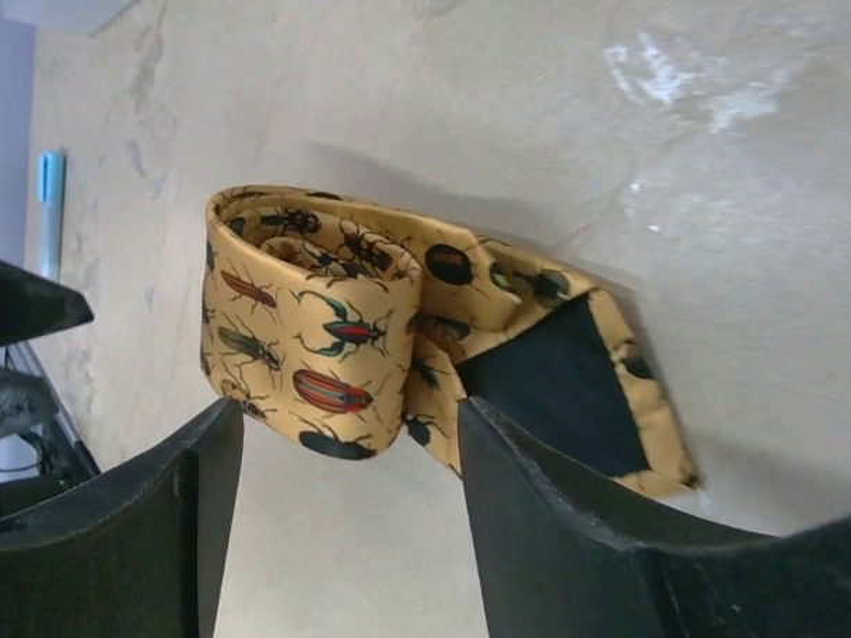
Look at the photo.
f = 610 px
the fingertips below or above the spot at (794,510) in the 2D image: above
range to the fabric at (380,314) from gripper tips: 4 cm
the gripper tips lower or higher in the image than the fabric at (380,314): lower
